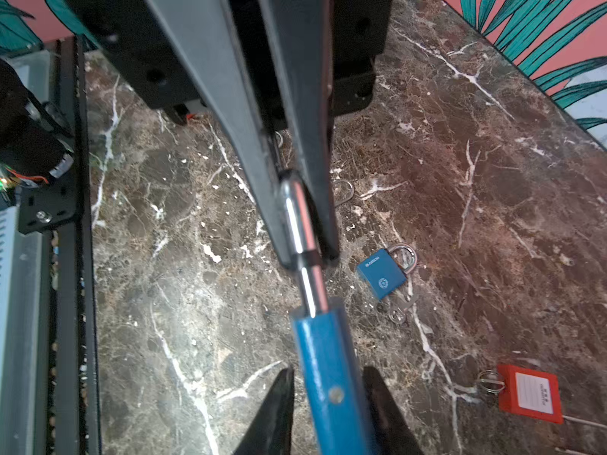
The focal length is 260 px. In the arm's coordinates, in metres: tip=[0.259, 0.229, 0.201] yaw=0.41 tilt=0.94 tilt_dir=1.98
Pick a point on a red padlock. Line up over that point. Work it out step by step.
Red padlock: at (529, 393)
Where the gripper would land: (322, 380)
Gap right in the image ≈ 0.195 m
Gap up in the image ≈ -0.013 m
Image right, in the arm's axes = (cos(yaw), sin(yaw)) = (cos(0.41), sin(0.41)) = (0.917, 0.399)
Image up, in the arm's axes = (-sin(yaw), cos(yaw)) = (-0.399, 0.917)
Move = gap right × image right + gap up × image up = 0.195 × (0.917, 0.399) + (-0.013) × (-0.399, 0.917) = (0.184, 0.066) m
New position = tip + move = (0.259, 0.229) + (0.184, 0.066) = (0.443, 0.295) m
Length of the move = √(0.184² + 0.066²) = 0.195 m
Lined up before moving (within 0.02 m)? 0.195 ≥ 0.02, so no
